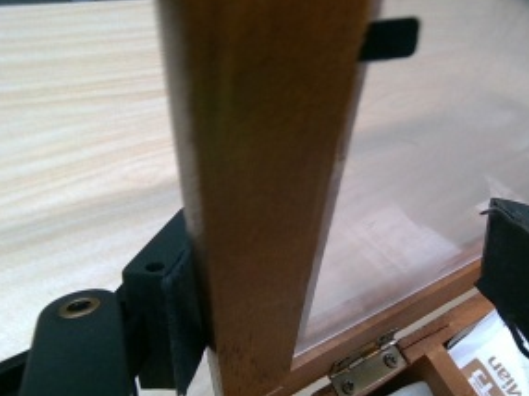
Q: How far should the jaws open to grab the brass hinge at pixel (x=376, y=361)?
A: Approximately 1.0 centimeters
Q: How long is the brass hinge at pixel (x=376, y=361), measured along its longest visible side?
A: Approximately 2.3 centimeters
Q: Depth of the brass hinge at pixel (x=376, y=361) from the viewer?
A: Approximately 12.1 centimeters
